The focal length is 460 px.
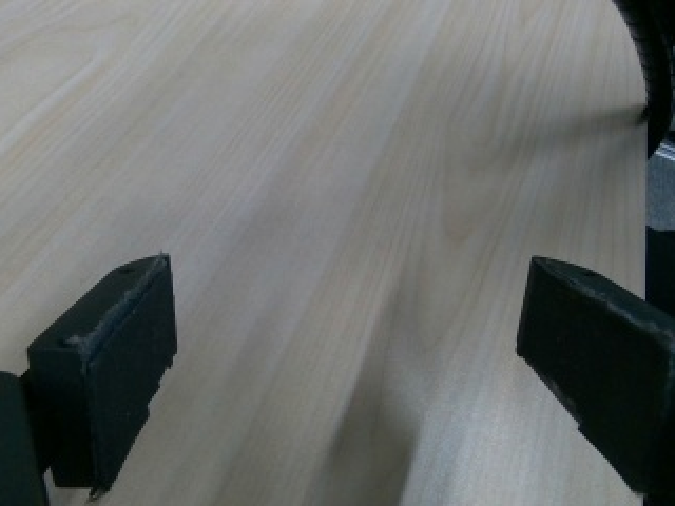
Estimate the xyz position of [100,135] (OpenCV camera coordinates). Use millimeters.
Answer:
(-86, -43, 160)

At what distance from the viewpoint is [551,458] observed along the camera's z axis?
132 millimetres

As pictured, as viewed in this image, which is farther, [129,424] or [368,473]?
[368,473]

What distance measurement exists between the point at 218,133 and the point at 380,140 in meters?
0.063

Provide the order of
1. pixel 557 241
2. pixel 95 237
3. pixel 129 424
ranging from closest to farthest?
1. pixel 129 424
2. pixel 95 237
3. pixel 557 241

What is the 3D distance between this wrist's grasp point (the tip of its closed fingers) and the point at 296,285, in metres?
0.034

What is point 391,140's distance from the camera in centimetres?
18.5

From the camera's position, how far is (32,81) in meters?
0.168

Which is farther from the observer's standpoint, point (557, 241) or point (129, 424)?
point (557, 241)

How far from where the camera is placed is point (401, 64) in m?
0.211

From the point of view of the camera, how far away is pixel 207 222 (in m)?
0.150

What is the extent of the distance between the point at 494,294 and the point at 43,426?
0.438 ft

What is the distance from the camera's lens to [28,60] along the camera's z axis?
0.173 metres

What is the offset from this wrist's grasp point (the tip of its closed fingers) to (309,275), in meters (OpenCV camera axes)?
(-0.012, 0.000, 0.033)

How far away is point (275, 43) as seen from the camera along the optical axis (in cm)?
20.4

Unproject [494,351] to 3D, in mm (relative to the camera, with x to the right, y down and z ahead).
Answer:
(48, 30, 145)

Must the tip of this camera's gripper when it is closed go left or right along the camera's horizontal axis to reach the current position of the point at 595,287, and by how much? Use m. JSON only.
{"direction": "right", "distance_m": 0.043}

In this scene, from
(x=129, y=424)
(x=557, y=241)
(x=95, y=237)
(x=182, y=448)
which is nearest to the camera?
(x=129, y=424)

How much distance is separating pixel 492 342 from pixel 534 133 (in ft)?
0.336

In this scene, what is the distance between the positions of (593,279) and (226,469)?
0.310 feet

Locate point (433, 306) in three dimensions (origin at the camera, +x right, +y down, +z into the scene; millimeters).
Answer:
(30, 17, 149)

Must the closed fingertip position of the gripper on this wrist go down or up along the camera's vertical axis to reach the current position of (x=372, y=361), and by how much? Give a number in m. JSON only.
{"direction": "down", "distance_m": 0.025}

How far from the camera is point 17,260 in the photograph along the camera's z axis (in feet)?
0.432

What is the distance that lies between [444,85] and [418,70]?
1.4 centimetres

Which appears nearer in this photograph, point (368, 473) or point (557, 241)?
point (368, 473)

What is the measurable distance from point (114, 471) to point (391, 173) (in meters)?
0.136

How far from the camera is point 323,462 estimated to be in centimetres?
12.0
